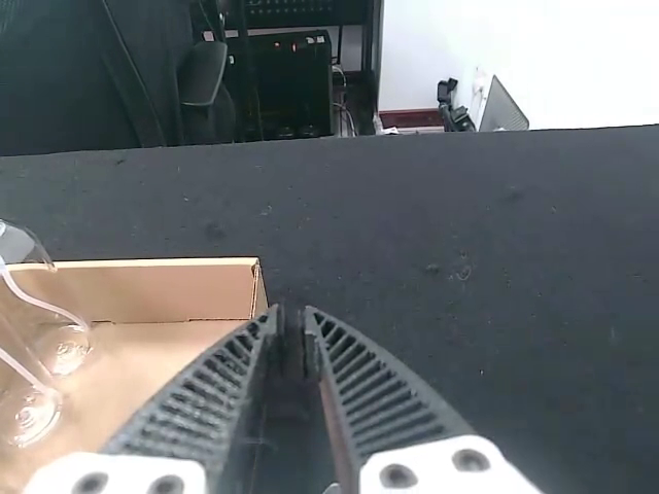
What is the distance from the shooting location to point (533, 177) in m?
0.352

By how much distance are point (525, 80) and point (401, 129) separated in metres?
0.552

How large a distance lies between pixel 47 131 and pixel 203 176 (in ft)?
1.163

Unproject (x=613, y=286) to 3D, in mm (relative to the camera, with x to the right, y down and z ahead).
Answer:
(175, 26, 283)

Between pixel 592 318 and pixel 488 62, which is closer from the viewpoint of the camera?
pixel 592 318

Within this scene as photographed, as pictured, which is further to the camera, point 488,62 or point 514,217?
point 488,62

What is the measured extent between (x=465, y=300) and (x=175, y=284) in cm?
17.0

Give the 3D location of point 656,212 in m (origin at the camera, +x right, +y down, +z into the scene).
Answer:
(0.228, -0.021, 0.321)

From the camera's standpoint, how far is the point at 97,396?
255mm

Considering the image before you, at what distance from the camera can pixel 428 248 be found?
0.312 metres

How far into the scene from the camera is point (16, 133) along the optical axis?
1.940ft

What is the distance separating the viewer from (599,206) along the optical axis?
0.328m

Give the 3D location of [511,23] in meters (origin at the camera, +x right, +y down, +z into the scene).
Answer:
(0.428, -0.498, 1.067)

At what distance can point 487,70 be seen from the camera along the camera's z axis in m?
1.244

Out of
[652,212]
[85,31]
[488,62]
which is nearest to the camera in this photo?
[652,212]

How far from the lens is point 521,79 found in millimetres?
1051

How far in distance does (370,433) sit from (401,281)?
0.210 meters

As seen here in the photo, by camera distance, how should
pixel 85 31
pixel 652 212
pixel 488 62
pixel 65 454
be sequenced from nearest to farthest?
pixel 65 454 < pixel 652 212 < pixel 85 31 < pixel 488 62

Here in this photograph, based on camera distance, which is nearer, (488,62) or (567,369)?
(567,369)

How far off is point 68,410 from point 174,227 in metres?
0.137

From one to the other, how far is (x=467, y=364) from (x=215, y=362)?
0.599 ft

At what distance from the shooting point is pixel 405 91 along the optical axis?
153.0 centimetres

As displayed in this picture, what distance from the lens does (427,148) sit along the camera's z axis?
385mm
